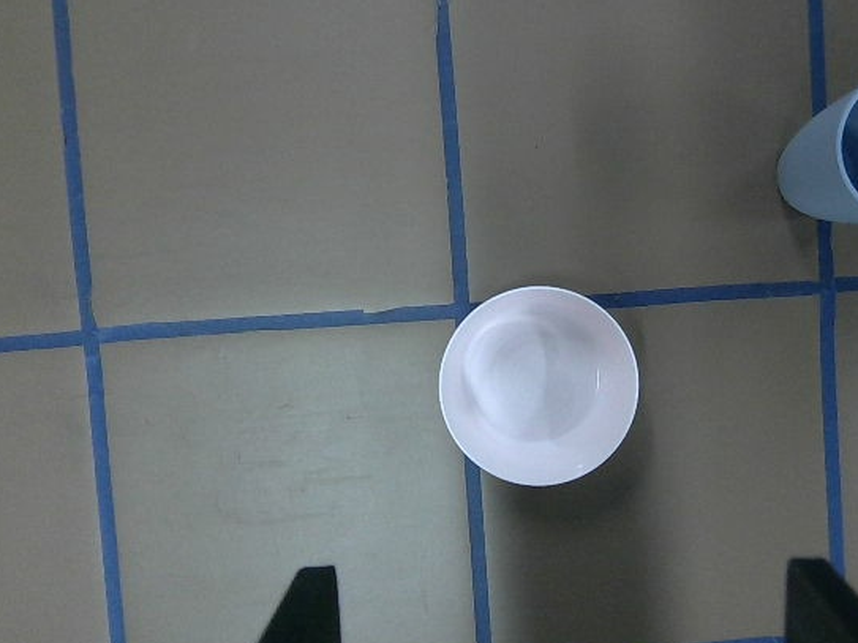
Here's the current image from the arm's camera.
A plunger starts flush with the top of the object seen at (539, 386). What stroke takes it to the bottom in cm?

~4.1 centimeters

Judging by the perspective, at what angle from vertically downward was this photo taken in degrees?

~5 deg

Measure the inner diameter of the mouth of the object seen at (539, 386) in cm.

~11.3 centimeters

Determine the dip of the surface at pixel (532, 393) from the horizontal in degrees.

~2 deg

